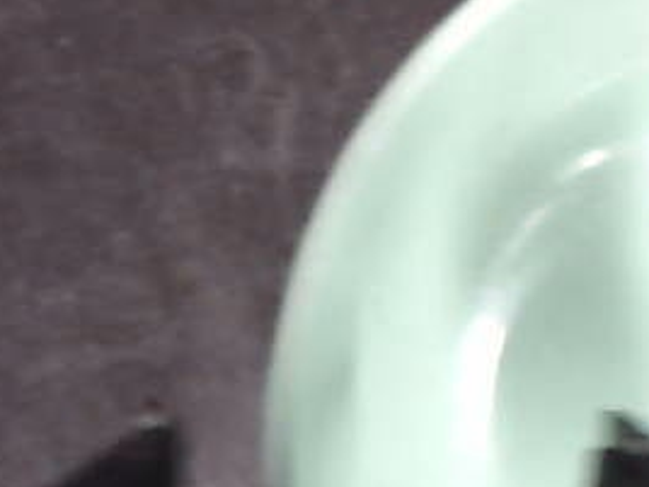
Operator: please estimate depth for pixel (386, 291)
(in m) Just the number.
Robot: 0.169
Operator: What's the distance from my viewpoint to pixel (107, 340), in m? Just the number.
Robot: 0.182
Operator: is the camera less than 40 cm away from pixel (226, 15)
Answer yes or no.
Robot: Yes.
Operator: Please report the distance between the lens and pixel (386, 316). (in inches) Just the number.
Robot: 6.8
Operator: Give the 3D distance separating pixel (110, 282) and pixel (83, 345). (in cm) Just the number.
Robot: 1.1
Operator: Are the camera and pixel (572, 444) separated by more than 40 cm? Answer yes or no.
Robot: No.
